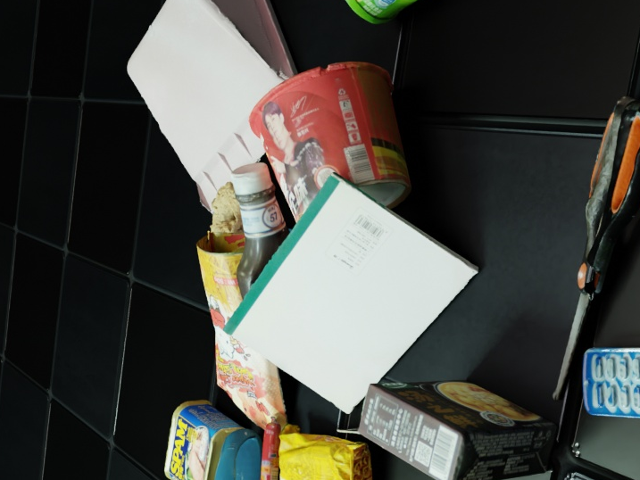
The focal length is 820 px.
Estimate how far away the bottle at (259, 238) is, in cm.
79.3
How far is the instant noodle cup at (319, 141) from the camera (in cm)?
74.2
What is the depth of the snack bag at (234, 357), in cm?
88.6
